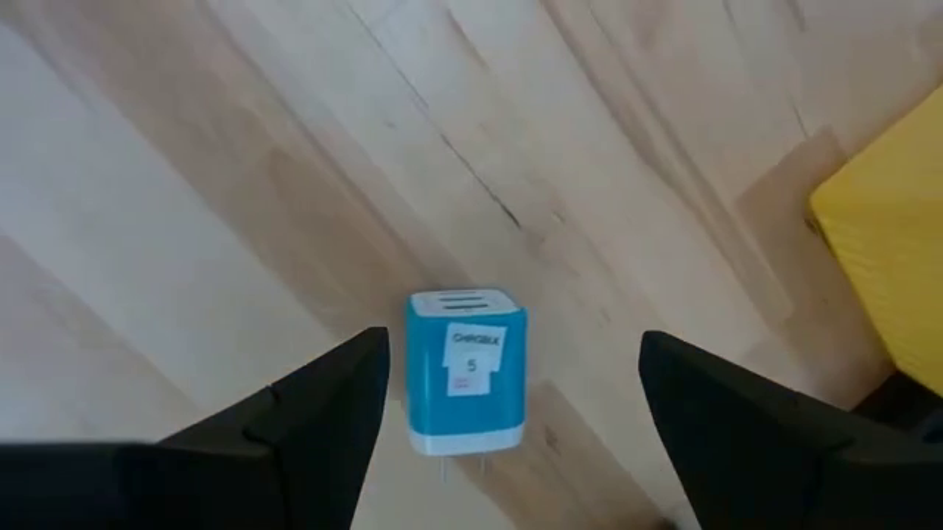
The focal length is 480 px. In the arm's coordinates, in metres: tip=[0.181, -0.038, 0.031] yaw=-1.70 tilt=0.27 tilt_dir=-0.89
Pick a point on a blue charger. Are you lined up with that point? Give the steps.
Blue charger: at (463, 367)
Where the gripper would land: (502, 328)
Offset right in the image ≈ -0.011 m
Offset up in the image ≈ -0.009 m
Image right, in the arm's axes = (cos(yaw), sin(yaw)) = (cos(-1.70), sin(-1.70)) = (-0.129, -0.992)
Image up, in the arm's axes = (-sin(yaw), cos(yaw)) = (0.992, -0.129)
Move = offset right × image right + offset up × image up = -0.011 × (-0.129, -0.992) + (-0.009) × (0.992, -0.129) = (-0.008, 0.012) m
Goal = tip + move = (0.181, -0.038) + (-0.008, 0.012) = (0.173, -0.026) m
Length of the move = √((-0.008)² + 0.012²) = 0.014 m
Lined up (within 0.02 m)? 0.014 < 0.02, so yes
